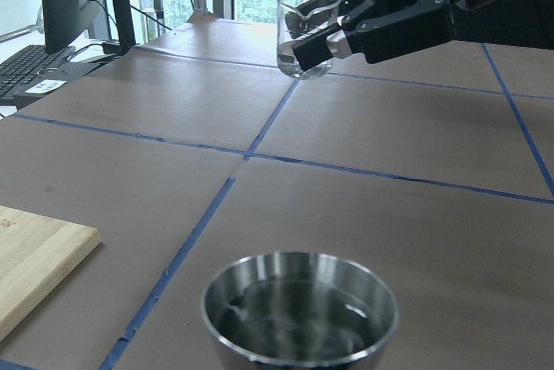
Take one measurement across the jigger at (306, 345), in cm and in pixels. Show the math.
True size ≈ 4.1 cm
Edges: (214, 345), (384, 345)
Size in pixels = 384 − 214 = 170 px
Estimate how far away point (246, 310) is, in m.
0.144
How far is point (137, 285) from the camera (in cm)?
42.9
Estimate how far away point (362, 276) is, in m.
0.140
